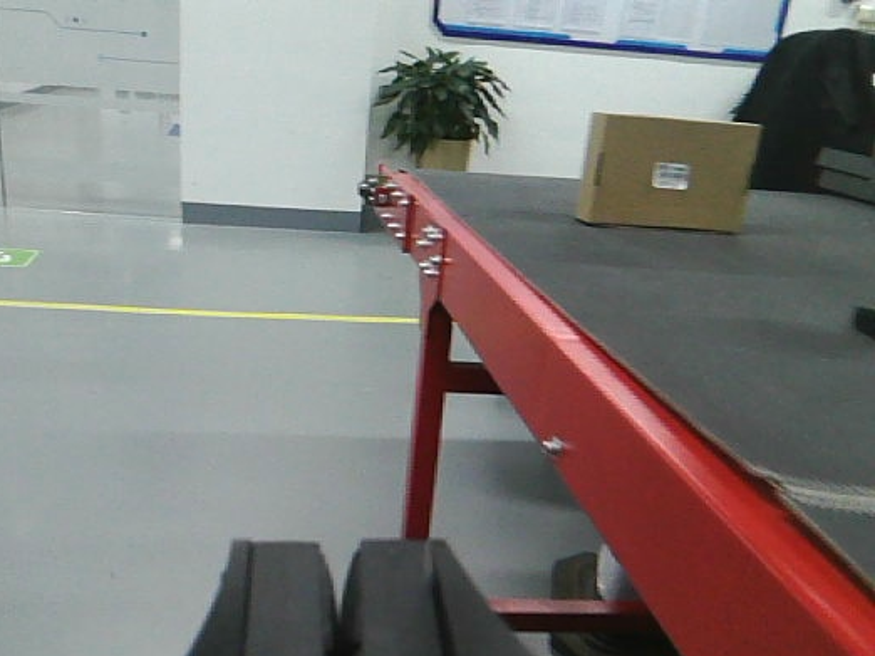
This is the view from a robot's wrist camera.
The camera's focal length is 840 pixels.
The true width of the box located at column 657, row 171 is 0.5 ft.
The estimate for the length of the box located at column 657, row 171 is 0.8 ft.
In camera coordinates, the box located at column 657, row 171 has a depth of 3.9 ft.
